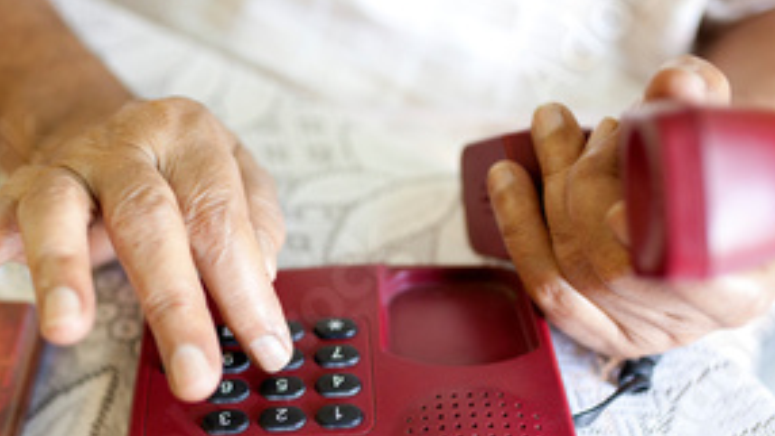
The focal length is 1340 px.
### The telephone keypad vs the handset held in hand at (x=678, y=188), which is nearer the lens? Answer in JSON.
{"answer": "handset held in hand"}

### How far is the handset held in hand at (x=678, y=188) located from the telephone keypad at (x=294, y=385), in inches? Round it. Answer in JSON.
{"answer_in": 7}

